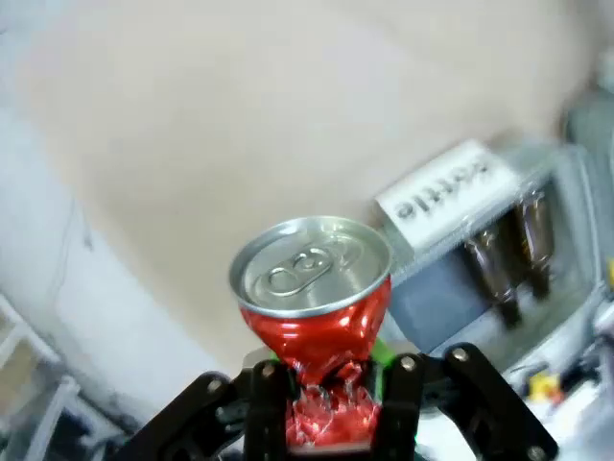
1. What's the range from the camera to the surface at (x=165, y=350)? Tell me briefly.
Its depth is about 34.9 cm.
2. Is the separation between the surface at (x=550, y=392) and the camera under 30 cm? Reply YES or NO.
NO.
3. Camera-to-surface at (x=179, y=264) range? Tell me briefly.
31.1 cm or so.
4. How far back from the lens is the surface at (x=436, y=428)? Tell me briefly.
That's 54.3 cm.
